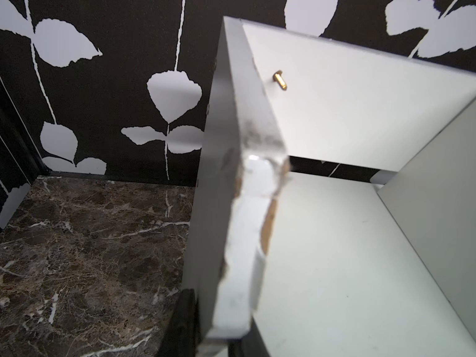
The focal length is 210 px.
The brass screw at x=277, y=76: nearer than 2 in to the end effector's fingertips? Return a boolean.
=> False
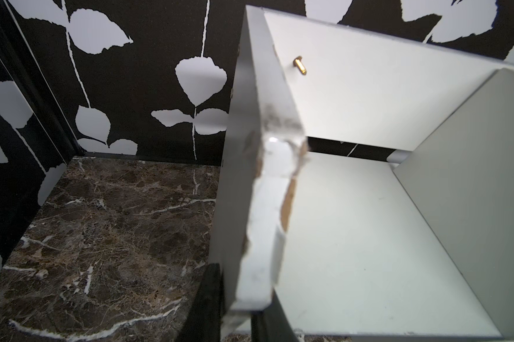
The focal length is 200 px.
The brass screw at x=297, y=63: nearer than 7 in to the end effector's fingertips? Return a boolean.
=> True
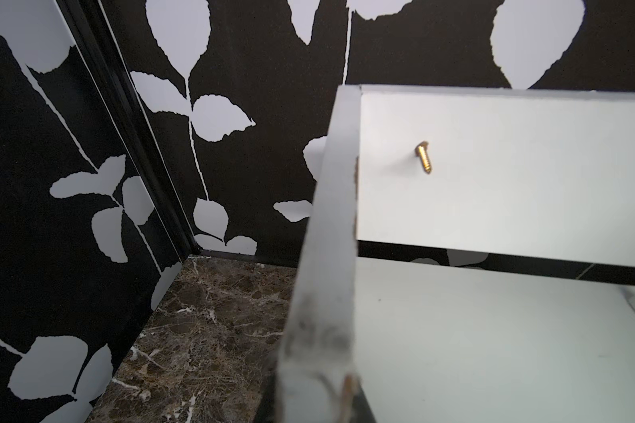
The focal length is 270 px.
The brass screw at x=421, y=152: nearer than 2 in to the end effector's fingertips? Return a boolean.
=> False
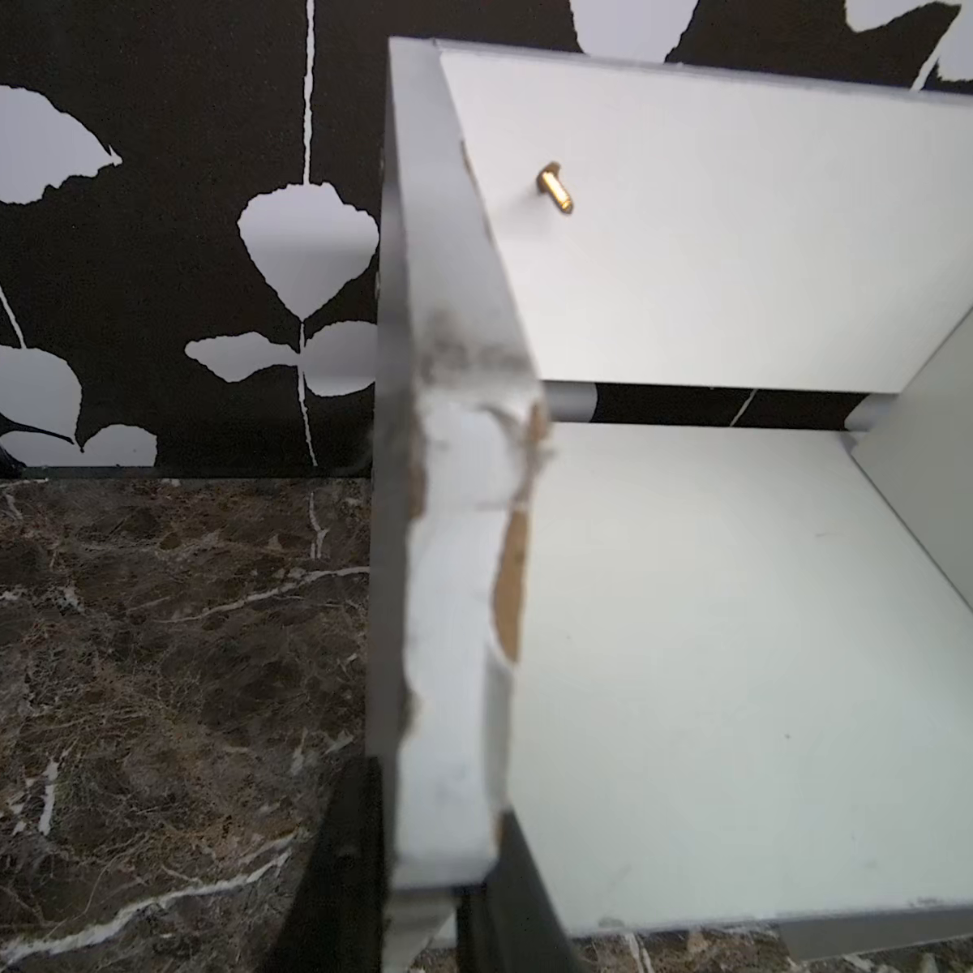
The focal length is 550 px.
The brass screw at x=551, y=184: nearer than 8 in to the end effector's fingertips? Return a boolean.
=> True
